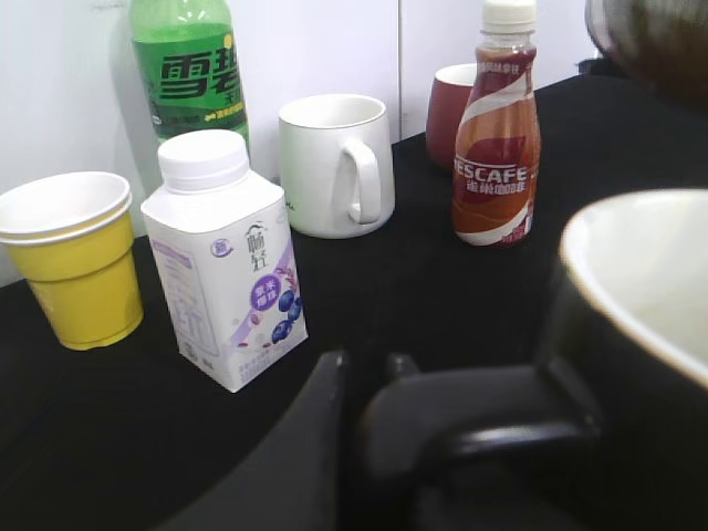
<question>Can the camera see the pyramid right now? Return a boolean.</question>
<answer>false</answer>
<question>Is the camera more than 350 mm away from pixel (x=42, y=478)? Return a boolean.</question>
<answer>false</answer>
<question>Tell me the distance from the camera to the green soda bottle located at (x=189, y=66). Answer in mm.</question>
<answer>323 mm</answer>
<question>Can you see a milk carton? Return a boolean.</question>
<answer>true</answer>
<question>Which one's nearer, pixel (x=363, y=83) or pixel (x=486, y=230)?</question>
<answer>pixel (x=486, y=230)</answer>
<question>Where in the image do you see a white mug, and how far from the camera (in mm)?</question>
<answer>(x=333, y=162), 381 mm</answer>
